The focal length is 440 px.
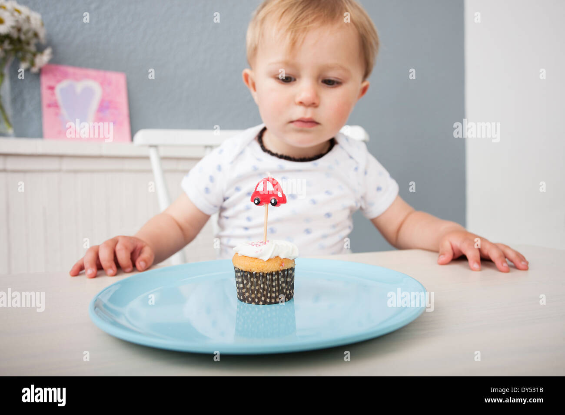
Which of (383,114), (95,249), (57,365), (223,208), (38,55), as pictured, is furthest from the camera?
(383,114)

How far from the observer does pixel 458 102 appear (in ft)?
7.68

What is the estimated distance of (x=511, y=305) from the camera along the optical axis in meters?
0.57

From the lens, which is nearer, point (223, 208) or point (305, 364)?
point (305, 364)

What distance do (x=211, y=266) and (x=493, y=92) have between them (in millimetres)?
2091

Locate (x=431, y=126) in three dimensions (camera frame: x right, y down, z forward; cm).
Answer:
(78, -42, 229)

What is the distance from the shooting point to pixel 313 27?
1.02 m

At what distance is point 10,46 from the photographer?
153 centimetres

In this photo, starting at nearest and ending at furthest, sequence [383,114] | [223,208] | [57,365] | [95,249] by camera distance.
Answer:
1. [57,365]
2. [95,249]
3. [223,208]
4. [383,114]

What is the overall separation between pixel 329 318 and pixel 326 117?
666mm

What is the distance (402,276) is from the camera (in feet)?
2.16

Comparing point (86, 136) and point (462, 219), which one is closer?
point (86, 136)

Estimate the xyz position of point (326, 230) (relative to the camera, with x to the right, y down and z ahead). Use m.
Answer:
(0.12, 0.06, 1.22)

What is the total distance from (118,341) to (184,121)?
5.07 feet

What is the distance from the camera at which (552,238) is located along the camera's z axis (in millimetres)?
2199

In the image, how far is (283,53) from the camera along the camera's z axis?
1.03 m

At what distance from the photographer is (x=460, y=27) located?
2.30 meters

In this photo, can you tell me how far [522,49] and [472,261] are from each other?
6.20ft

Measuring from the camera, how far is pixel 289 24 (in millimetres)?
1031

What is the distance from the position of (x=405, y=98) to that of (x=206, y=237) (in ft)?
4.00

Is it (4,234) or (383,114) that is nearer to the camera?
(4,234)

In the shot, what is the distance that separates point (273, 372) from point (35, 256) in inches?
62.6

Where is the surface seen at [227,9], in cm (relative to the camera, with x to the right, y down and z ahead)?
(-24, -87, 191)
